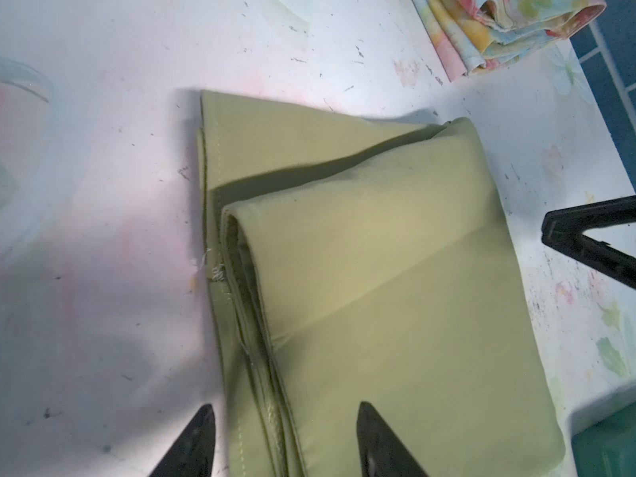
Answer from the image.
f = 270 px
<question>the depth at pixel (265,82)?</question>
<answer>It's 17.0 centimeters away.</answer>
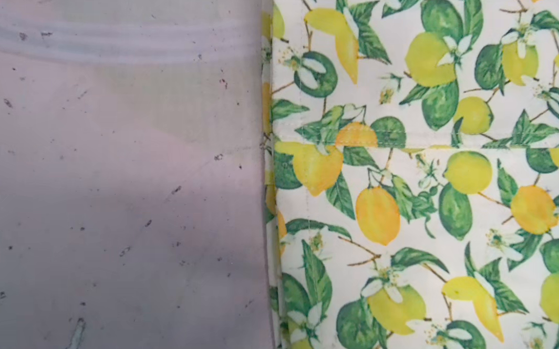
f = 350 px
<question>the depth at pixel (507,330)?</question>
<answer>It's 13.7 centimeters away.</answer>
